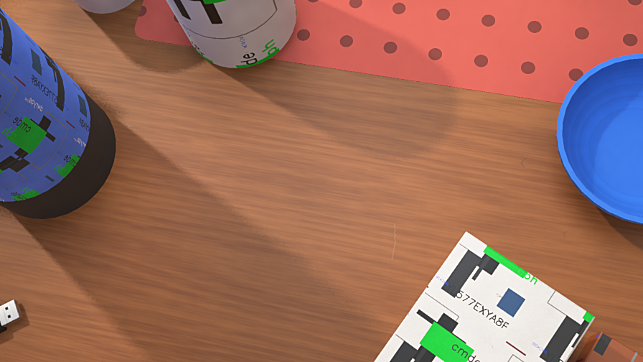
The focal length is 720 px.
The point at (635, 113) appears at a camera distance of 17.0 in.
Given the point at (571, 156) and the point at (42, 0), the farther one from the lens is the point at (42, 0).
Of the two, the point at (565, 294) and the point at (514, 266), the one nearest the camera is the point at (514, 266).
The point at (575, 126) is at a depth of 16.8 in.
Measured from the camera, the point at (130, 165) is 18.3 in away.
